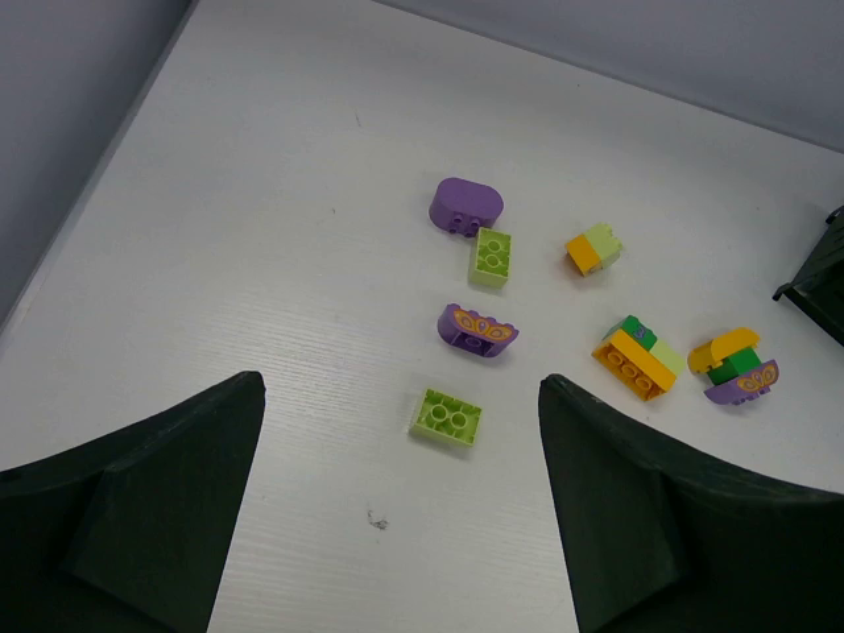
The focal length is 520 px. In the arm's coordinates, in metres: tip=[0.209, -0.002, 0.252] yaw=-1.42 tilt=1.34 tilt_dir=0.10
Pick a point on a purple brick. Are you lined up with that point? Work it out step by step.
Purple brick: pixel (464, 205)
Going straight down, the gripper lands at: (332, 495)
Gap right in the picture ≈ 0.095 m
Gap up in the picture ≈ 0.247 m
Picture right, in the arm's axes = (cos(yaw), sin(yaw)) = (cos(-1.42), sin(-1.42)) = (0.150, -0.989)
Picture up, in the arm's axes = (-sin(yaw), cos(yaw)) = (0.989, 0.150)
Move = gap right × picture right + gap up × picture up = 0.095 × (0.150, -0.989) + 0.247 × (0.989, 0.150) = (0.259, -0.057) m
New position = tip + move = (0.209, -0.002) + (0.259, -0.057) = (0.468, -0.059) m
Distance to move = √(0.259² + (-0.057)²) = 0.265 m
Lined up (within 0.02 m)? 0.265 ≥ 0.02, so no
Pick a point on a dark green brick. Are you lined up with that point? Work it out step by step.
Dark green brick: pixel (743, 361)
Going straight down, the gripper lands at: (332, 495)
Gap right in the picture ≈ 0.351 m
Gap up in the picture ≈ 0.122 m
Picture right, in the arm's axes = (cos(yaw), sin(yaw)) = (cos(-1.42), sin(-1.42)) = (0.150, -0.989)
Picture up, in the arm's axes = (-sin(yaw), cos(yaw)) = (0.989, 0.150)
Move = gap right × picture right + gap up × picture up = 0.351 × (0.150, -0.989) + 0.122 × (0.989, 0.150) = (0.173, -0.329) m
New position = tip + move = (0.209, -0.002) + (0.173, -0.329) = (0.382, -0.331) m
Distance to move = √(0.173² + (-0.329)²) = 0.372 m
Lined up (within 0.02 m)? 0.372 ≥ 0.02, so no
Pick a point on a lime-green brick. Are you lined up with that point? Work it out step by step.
Lime-green brick: pixel (491, 253)
Going straight down, the gripper lands at: (332, 495)
Gap right in the picture ≈ 0.123 m
Gap up in the picture ≈ 0.208 m
Picture right, in the arm's axes = (cos(yaw), sin(yaw)) = (cos(-1.42), sin(-1.42)) = (0.150, -0.989)
Picture up, in the arm's axes = (-sin(yaw), cos(yaw)) = (0.989, 0.150)
Move = gap right × picture right + gap up × picture up = 0.123 × (0.150, -0.989) + 0.208 × (0.989, 0.150) = (0.224, -0.090) m
New position = tip + move = (0.209, -0.002) + (0.224, -0.090) = (0.433, -0.092) m
Distance to move = √(0.224² + (-0.090)²) = 0.241 m
Lined up (within 0.02 m)? 0.241 ≥ 0.02, so no
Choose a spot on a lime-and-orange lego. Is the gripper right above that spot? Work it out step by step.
Lime-and-orange lego: pixel (649, 379)
Going straight down, the gripper lands at: (332, 495)
Gap right in the picture ≈ 0.255 m
Gap up in the picture ≈ 0.099 m
Picture right, in the arm's axes = (cos(yaw), sin(yaw)) = (cos(-1.42), sin(-1.42)) = (0.150, -0.989)
Picture up, in the arm's axes = (-sin(yaw), cos(yaw)) = (0.989, 0.150)
Move = gap right × picture right + gap up × picture up = 0.255 × (0.150, -0.989) + 0.099 × (0.989, 0.150) = (0.136, -0.237) m
New position = tip + move = (0.209, -0.002) + (0.136, -0.237) = (0.345, -0.239) m
Distance to move = √(0.136² + (-0.237)²) = 0.273 m
Lined up (within 0.02 m)? 0.273 ≥ 0.02, so no
